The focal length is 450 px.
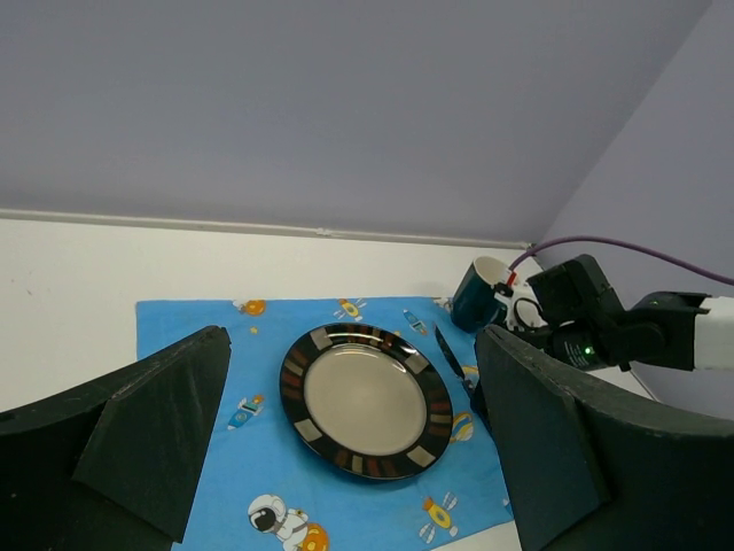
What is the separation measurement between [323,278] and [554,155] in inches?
20.96

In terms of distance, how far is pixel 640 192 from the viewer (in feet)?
2.804

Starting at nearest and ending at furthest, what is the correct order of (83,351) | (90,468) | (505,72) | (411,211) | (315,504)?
1. (90,468)
2. (315,504)
3. (83,351)
4. (505,72)
5. (411,211)

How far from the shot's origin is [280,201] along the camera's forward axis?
0.748 meters

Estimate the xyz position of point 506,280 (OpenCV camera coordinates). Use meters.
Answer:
(0.177, -0.002, 0.584)

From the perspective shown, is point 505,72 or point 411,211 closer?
point 505,72

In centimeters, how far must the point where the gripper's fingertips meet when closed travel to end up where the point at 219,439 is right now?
37.5

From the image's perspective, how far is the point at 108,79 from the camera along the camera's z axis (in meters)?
0.536

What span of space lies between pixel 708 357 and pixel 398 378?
0.337 metres

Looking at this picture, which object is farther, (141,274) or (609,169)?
(609,169)

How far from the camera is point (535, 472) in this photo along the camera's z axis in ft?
0.326

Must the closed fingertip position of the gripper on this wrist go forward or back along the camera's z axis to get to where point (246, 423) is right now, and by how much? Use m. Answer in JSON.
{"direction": "forward", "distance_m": 0.335}

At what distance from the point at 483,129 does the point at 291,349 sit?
0.513m

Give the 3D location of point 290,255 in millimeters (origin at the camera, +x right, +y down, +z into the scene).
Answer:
(-128, -43, 726)

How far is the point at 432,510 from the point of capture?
1.592ft

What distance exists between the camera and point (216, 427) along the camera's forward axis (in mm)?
469

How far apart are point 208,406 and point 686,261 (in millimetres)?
892

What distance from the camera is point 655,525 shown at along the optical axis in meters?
0.062

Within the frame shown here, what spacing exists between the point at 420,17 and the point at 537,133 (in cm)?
34.0

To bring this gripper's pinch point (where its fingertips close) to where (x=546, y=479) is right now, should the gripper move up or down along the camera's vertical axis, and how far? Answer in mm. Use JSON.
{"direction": "down", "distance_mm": 25}

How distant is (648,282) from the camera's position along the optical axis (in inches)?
33.14

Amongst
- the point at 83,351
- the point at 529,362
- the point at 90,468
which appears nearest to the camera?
the point at 90,468

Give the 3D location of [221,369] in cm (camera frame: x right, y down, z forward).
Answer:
(-4.7, 2.8, 14.3)

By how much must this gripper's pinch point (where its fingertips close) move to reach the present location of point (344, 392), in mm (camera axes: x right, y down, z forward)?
(-26, 118, 400)

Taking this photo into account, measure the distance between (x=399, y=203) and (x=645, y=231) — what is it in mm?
472

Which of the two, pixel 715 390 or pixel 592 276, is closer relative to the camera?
pixel 592 276

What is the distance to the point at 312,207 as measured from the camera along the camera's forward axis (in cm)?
77.8
